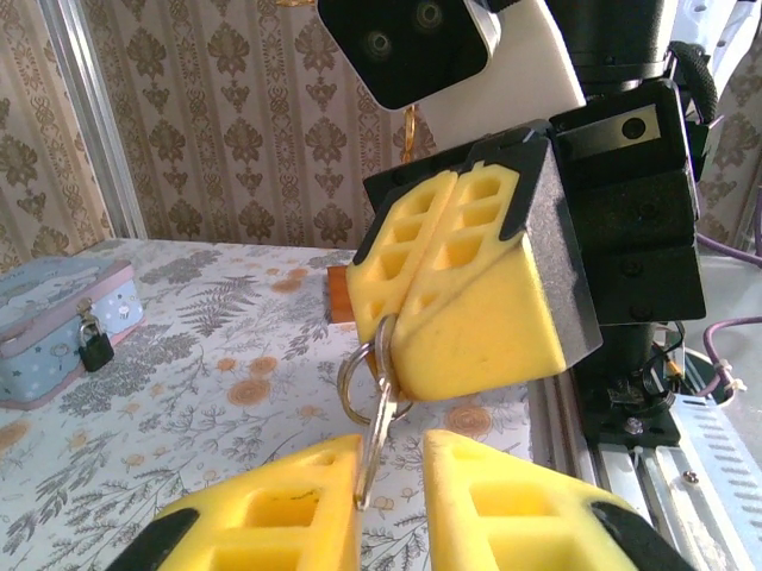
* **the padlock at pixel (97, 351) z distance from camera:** 47.1 centimetres
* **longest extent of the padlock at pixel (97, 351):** 4.8 centimetres
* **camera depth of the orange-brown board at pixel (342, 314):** 54.0 centimetres
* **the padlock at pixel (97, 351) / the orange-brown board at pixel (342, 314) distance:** 25.7 centimetres
